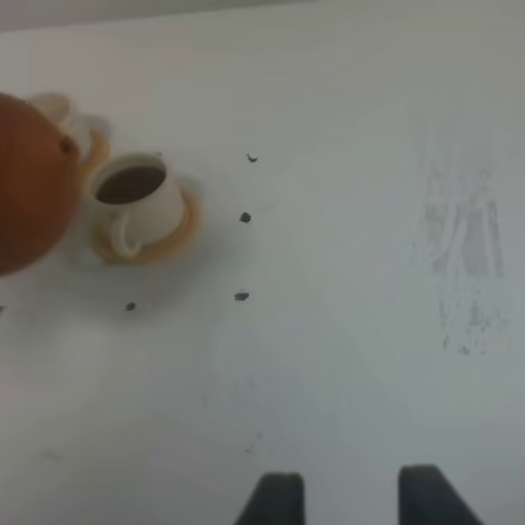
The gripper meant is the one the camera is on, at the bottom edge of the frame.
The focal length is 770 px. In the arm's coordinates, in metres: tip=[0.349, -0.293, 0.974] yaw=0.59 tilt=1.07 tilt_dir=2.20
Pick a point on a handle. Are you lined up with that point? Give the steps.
Handle: at (123, 249)
Spot straight below the gripper: below the image
Gap right in the image ≈ -0.143 m
Gap up in the image ≈ 0.295 m
Image right, in the arm's axes = (cos(yaw), sin(yaw)) = (cos(0.59), sin(0.59)) = (0.831, 0.556)
Image up, in the arm's axes = (-sin(yaw), cos(yaw)) = (-0.556, 0.831)
Move = gap right × image right + gap up × image up = -0.143 × (0.831, 0.556) + 0.295 × (-0.556, 0.831) = (-0.283, 0.166) m
Target = tip + move = (0.349, -0.293) + (-0.283, 0.166) = (0.066, -0.127) m
Distance to move = √((-0.283)² + 0.166²) = 0.328 m
Lined up (within 0.02 m)? 0.328 ≥ 0.02, so no
